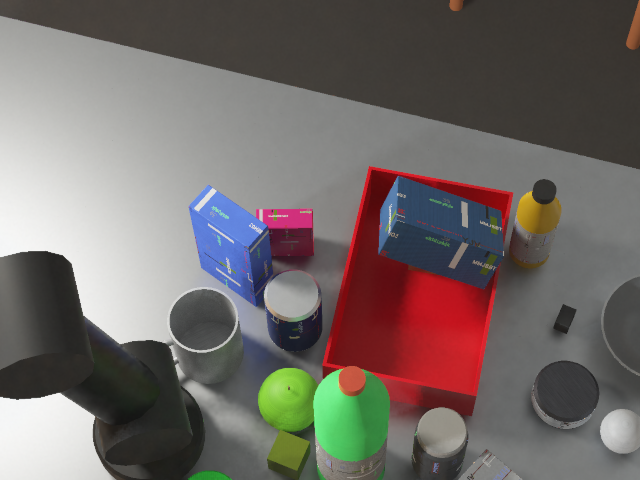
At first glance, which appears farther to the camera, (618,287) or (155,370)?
(618,287)

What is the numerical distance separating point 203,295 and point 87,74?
45.7 centimetres

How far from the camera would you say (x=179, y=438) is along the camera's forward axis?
5.741 ft

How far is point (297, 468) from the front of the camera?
1.821 meters

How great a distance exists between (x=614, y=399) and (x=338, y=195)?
476 mm

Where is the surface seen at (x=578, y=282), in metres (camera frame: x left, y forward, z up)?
(-0.354, 1.977, -0.058)

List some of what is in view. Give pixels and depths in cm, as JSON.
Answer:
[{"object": "bottle", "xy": [351, 425], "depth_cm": 162.5}, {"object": "mug", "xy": [205, 330], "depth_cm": 194.9}]

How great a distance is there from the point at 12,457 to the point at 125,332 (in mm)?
222

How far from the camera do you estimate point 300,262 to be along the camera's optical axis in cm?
199.7

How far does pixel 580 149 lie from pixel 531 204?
3.570 feet

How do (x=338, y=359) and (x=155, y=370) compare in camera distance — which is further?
(x=338, y=359)

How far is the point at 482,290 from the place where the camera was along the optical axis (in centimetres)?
197.1

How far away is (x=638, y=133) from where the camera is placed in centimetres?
292.9

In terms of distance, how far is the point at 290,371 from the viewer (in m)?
1.852

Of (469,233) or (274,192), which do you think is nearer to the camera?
(469,233)

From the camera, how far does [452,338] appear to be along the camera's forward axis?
193.9 centimetres

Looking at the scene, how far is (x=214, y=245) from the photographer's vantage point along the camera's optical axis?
6.180 ft

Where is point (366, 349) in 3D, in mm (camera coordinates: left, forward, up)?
(-62, 1934, -147)
